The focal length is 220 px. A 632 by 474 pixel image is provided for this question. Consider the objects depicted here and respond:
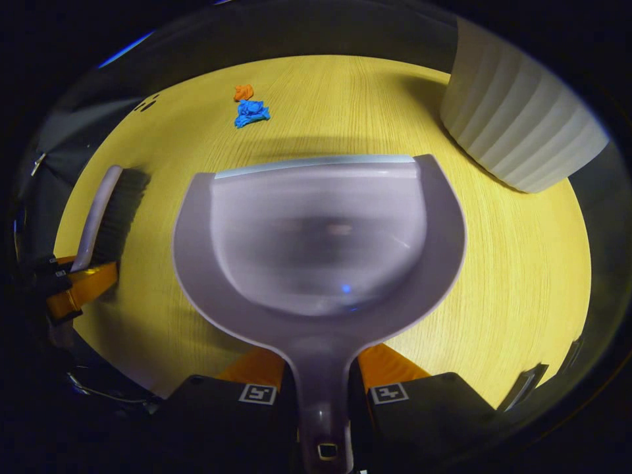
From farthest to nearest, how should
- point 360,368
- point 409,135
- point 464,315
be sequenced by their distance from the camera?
point 409,135
point 464,315
point 360,368

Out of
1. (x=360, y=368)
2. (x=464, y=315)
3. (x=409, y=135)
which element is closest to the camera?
(x=360, y=368)

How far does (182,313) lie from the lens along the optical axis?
140 millimetres

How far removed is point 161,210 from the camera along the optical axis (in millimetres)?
173

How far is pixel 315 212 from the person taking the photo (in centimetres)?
15.7

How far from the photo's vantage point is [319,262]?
0.483 ft

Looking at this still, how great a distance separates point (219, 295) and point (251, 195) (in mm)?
92

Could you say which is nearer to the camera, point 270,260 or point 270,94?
point 270,260

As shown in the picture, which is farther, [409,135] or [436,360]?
[409,135]

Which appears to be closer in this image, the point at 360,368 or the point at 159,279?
the point at 360,368

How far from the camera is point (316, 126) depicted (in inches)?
7.66

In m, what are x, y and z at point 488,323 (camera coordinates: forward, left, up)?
(0.117, -0.144, -0.081)

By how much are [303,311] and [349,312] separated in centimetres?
3.3

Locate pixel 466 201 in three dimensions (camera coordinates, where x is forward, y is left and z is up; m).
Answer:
(0.155, -0.138, 0.038)

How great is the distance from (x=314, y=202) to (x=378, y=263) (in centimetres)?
7.0

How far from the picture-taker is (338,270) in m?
0.145

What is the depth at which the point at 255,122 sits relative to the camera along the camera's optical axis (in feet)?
0.670

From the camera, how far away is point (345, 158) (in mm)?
161

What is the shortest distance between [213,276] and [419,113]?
0.302 m

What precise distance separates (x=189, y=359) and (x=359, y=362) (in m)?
0.142

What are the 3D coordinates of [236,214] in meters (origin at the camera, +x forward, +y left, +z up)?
(0.163, 0.065, 0.021)

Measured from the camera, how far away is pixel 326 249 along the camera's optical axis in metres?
0.150

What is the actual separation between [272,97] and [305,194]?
0.197m
